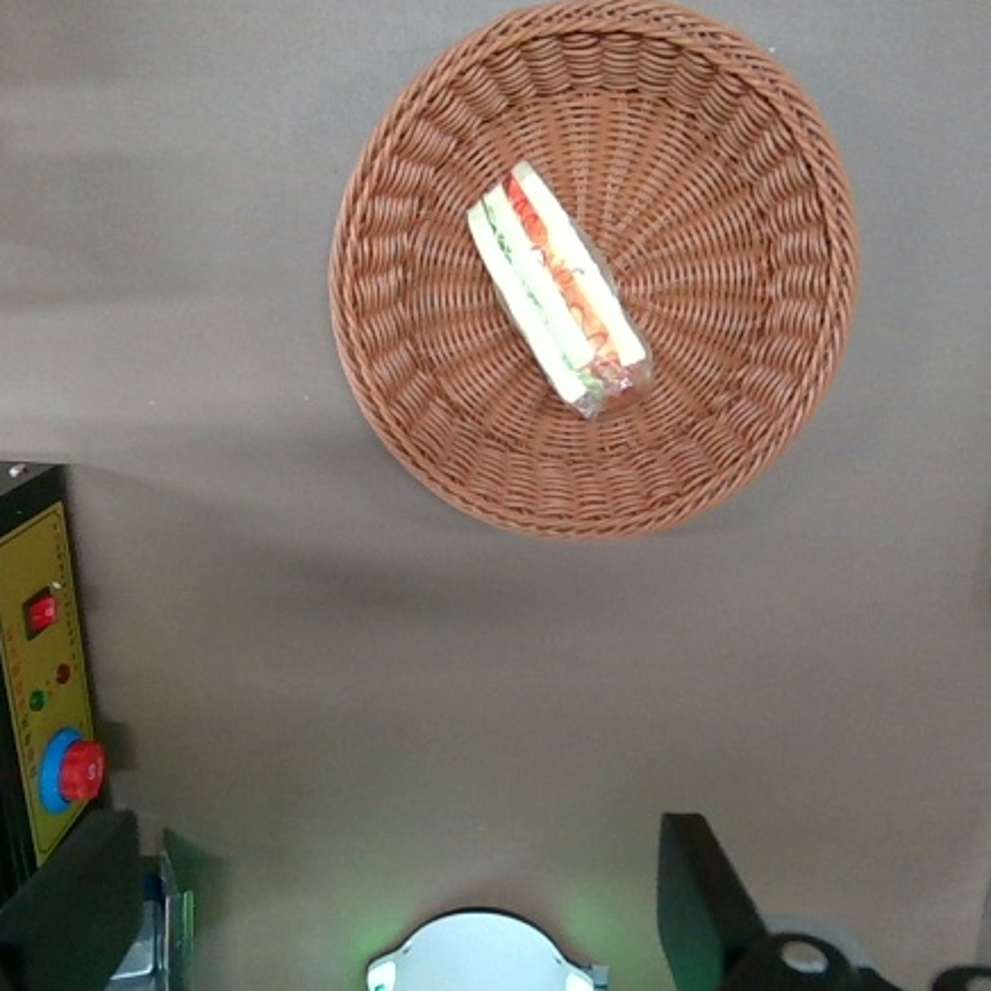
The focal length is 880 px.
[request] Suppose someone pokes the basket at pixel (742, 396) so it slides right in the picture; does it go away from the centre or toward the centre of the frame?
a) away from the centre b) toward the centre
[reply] a) away from the centre
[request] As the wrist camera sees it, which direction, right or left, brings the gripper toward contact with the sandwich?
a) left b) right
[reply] b) right
